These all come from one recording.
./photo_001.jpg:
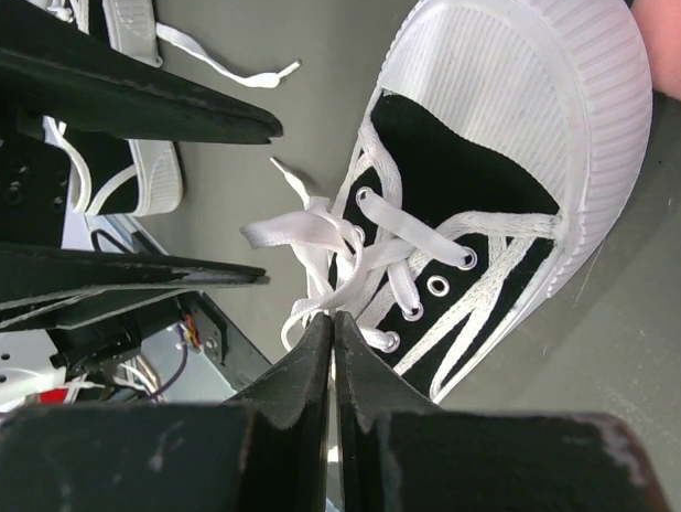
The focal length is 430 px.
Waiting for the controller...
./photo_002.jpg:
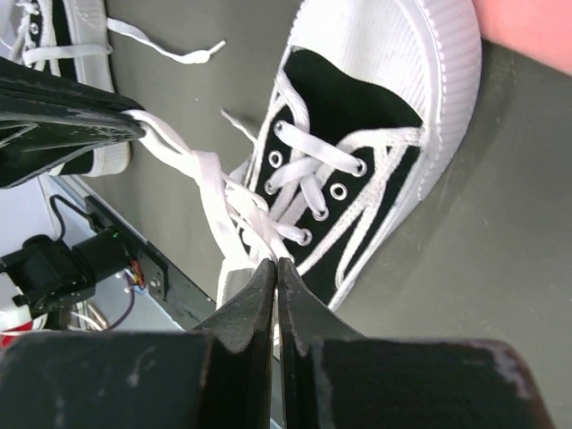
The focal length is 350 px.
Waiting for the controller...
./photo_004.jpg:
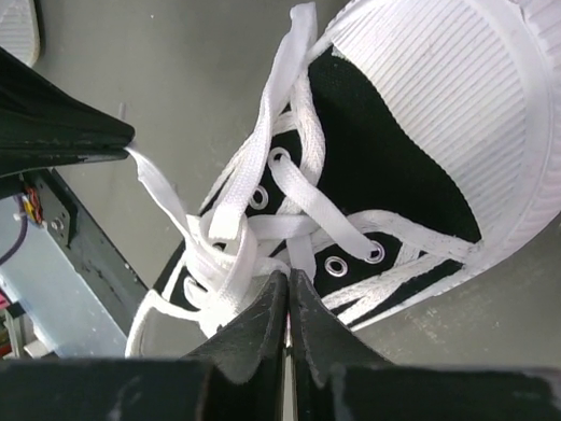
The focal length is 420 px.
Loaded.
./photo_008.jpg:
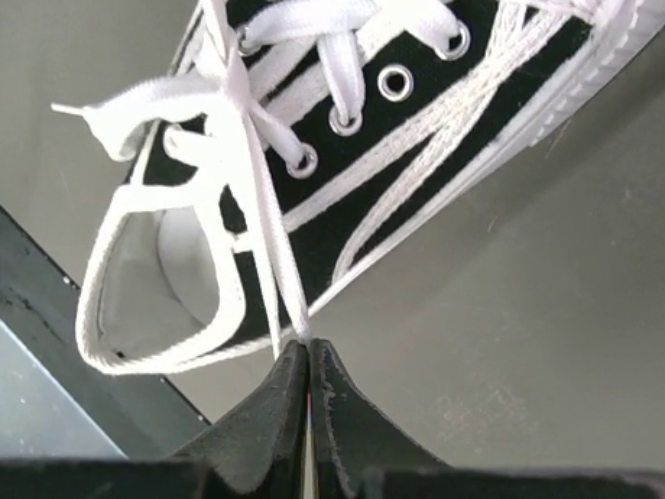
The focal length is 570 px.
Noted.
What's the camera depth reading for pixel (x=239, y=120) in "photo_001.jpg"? Maybe 0.116 meters.
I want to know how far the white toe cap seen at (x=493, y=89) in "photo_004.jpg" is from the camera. Close to 0.102 meters.
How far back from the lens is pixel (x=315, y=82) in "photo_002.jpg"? The camera is 0.168 meters from pixel (x=315, y=82) in "photo_002.jpg".
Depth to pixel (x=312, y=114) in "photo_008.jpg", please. I'd say 0.139 meters.
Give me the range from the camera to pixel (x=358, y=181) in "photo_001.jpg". Roughly 0.166 meters from the viewpoint.
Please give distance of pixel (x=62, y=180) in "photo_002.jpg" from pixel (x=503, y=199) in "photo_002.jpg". Around 0.659 meters.
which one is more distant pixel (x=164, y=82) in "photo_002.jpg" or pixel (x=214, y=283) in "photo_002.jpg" Pixel (x=214, y=283) in "photo_002.jpg" is further.
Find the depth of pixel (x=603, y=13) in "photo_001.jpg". The camera is 0.112 meters from pixel (x=603, y=13) in "photo_001.jpg".
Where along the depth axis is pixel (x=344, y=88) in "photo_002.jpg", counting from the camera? 0.162 meters, roughly.
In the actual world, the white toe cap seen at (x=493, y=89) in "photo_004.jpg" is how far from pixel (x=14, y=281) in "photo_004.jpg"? Somewhere around 0.863 meters.
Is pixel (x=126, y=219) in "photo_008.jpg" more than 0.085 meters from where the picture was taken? Yes
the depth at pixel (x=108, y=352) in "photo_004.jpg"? It's roughly 0.564 meters from the lens.
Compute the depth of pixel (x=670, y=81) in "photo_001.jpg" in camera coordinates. Close to 0.119 meters.
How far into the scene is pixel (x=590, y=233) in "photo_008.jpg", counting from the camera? About 0.174 meters.
